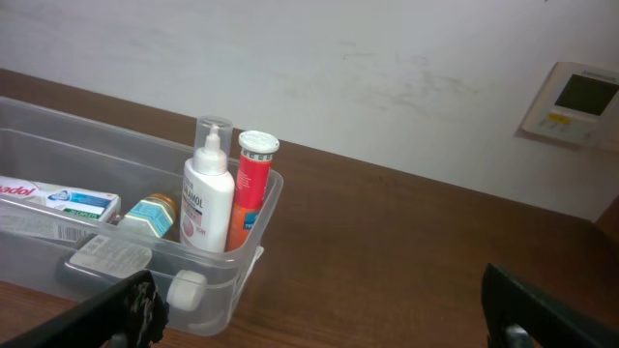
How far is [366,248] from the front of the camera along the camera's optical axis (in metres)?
0.39

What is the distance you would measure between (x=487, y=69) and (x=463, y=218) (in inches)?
9.85

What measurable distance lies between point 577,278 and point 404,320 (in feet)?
1.02

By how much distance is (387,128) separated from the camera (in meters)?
0.58

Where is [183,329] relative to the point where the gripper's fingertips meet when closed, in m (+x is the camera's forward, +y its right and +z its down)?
(0.148, -0.096, 0.087)

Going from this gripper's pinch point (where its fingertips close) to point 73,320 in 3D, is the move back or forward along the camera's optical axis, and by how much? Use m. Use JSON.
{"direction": "back", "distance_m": 0.032}

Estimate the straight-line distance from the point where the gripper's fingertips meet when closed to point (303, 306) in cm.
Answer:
22.3

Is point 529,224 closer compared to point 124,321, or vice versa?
point 124,321

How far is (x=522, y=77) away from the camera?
1.678 feet

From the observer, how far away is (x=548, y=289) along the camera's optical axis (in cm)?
40.2

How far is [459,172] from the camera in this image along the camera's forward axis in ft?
1.98

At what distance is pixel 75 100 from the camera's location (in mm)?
582

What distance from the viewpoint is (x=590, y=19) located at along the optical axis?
1.521 feet

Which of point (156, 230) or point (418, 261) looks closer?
point (156, 230)

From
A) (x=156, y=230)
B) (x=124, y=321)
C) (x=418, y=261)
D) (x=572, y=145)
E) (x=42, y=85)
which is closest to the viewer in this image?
(x=124, y=321)

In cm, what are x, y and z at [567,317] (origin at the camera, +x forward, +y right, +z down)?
(6.3, 5.3, 2.9)

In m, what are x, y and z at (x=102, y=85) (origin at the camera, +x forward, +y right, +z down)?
(0.628, -0.413, -0.177)

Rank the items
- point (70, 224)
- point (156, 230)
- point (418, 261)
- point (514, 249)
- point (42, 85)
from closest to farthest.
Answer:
point (70, 224) < point (156, 230) < point (418, 261) < point (514, 249) < point (42, 85)

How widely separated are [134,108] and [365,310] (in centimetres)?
55.6

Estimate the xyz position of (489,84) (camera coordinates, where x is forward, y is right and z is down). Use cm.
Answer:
(52.4, 30.8, -14.9)

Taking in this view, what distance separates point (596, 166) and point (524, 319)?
0.68 meters

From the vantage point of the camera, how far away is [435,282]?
366 millimetres

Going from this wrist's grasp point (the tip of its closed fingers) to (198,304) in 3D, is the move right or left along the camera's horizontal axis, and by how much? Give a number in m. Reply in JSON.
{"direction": "left", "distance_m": 0.077}

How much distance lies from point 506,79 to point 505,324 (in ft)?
1.82

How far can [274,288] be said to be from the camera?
308mm

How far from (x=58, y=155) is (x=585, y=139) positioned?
0.76 metres

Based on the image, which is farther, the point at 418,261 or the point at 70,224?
the point at 418,261
